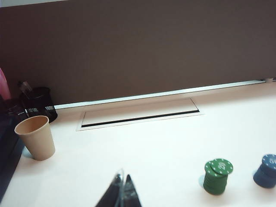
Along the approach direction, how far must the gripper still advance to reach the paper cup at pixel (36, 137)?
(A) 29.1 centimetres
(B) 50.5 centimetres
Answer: A
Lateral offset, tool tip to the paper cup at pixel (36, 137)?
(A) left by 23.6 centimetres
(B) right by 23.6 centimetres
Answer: A
